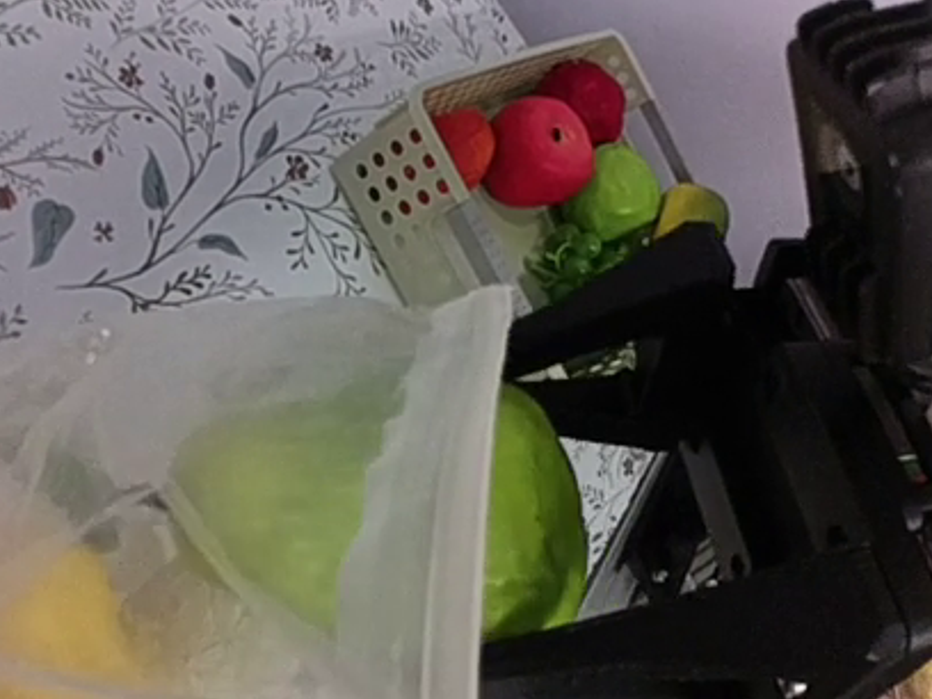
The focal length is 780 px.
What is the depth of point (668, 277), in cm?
16.8
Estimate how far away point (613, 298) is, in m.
0.17
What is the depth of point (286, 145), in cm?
40.7
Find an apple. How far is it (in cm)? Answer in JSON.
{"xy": [544, 149], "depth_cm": 48.5}
